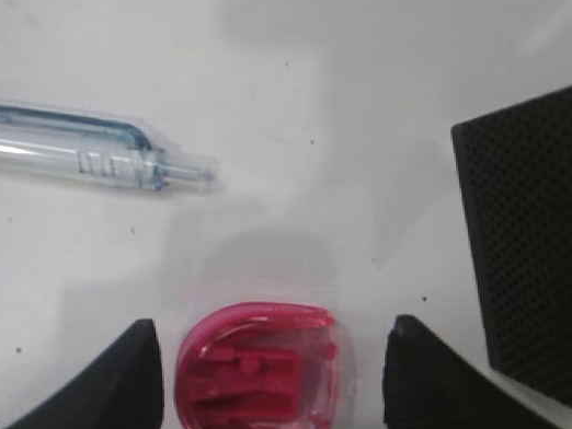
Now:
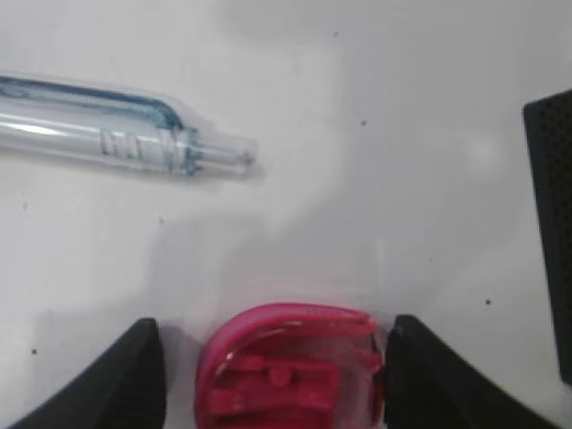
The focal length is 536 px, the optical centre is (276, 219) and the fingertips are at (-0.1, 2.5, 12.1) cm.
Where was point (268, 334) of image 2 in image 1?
[238, 329]
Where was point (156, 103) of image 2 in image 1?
[127, 127]
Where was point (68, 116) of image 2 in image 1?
[48, 139]
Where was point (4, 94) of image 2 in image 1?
out of view
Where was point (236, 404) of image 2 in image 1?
[210, 390]
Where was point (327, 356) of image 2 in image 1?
[290, 347]
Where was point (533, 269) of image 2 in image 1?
[463, 271]
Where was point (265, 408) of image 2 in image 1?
[237, 394]
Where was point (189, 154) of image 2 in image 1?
[157, 172]
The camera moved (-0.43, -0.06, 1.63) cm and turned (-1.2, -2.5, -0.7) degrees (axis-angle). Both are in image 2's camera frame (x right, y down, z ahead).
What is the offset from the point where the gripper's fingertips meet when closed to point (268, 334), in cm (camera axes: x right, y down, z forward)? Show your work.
Same point in image 1: (238, 329)
Lens distortion: small, but the parallax is too slight for a reliable depth
Estimated depth ≈ 11.5 cm
Right of the camera = (x - centre x) * depth / focal length = (268 - 276) * 11.5 / 536 = -0.2 cm
Down from the camera = (y - centre y) * depth / focal length = (334 - 219) * 11.5 / 536 = 2.5 cm
From the fingertips = (right, down, depth) - fingertips = (-0.2, 2.5, 11.5) - (-0.1, 2.5, 12.1) = (-0.1, 0.0, -0.6) cm
Between the fingers? yes
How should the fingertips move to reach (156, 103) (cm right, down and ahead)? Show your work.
Same point in image 1: (127, 127)
Lens distortion: small
With the camera's turn undone = (127, 127) rotated by (1.2, 2.5, 0.7) degrees = (153, 115)
Disparity in y = 115 - 103 = 12 px
Pixels from centre = 115 - 219 = -104 px
Depth = (focal length * move down - pixels from centre * move ahead) / disparity = (536 * (-0.06) - (-104) * 1.63) / 12 = (-32.16 - (-169.52)) / 12 = 137.36 / 12 = 11.4 cm
Right of the camera = (x - centre x) * depth / focal length = (156 - 276) * 11.4 / 536 = -2.6 cm
Down from the camera = (y - centre y) * depth / focal length = (103 - 219) * 11.4 / 536 = -2.5 cm
From the fingertips = (right, down, depth) - fingertips = (-2.6, -2.5, 11.4) - (-0.1, 2.5, 12.1) = (-2.5, -5.0, -0.7) cm
Between the fingers? no
